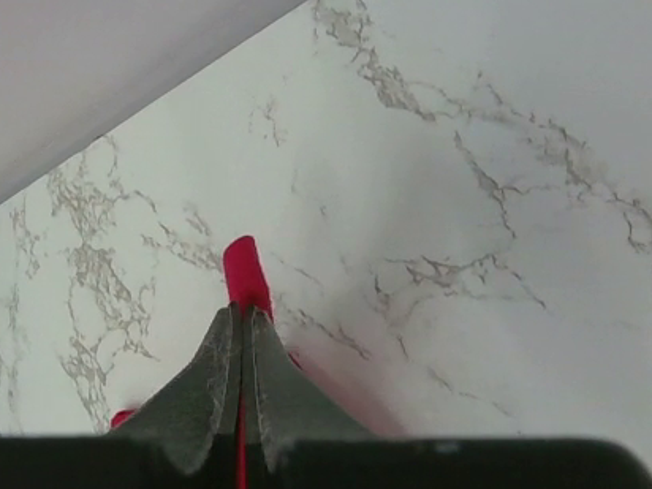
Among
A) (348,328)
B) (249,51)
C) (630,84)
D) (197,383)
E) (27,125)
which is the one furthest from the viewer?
(27,125)

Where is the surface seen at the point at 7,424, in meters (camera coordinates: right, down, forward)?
(-0.172, 0.098, 0.316)

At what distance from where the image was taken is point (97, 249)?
28.7 cm

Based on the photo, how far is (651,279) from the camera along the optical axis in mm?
177

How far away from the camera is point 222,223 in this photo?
25.0cm

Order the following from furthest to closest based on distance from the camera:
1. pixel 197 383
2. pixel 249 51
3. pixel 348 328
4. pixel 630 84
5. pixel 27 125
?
pixel 27 125 → pixel 249 51 → pixel 348 328 → pixel 630 84 → pixel 197 383

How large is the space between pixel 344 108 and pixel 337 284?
6.3 cm

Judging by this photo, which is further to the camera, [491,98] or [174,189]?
[174,189]

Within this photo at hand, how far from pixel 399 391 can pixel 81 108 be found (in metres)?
0.193

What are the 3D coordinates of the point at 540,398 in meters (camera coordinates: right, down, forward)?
(0.062, 0.045, 0.188)

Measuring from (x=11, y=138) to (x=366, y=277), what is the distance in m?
0.194

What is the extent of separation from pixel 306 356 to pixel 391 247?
51 millimetres

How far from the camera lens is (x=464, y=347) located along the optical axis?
0.655 feet

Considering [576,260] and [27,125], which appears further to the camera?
[27,125]

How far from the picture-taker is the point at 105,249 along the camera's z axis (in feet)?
0.931

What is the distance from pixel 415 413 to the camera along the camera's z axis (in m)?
0.206

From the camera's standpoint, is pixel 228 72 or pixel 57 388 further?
pixel 57 388

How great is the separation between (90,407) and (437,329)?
6.87 inches

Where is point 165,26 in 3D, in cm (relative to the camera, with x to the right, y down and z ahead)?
(-6.5, -8.8, 24.3)

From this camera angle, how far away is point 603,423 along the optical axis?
18.0cm

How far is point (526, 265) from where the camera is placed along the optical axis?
0.192m

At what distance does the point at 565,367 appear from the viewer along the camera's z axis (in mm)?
186

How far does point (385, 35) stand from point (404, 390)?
0.398ft
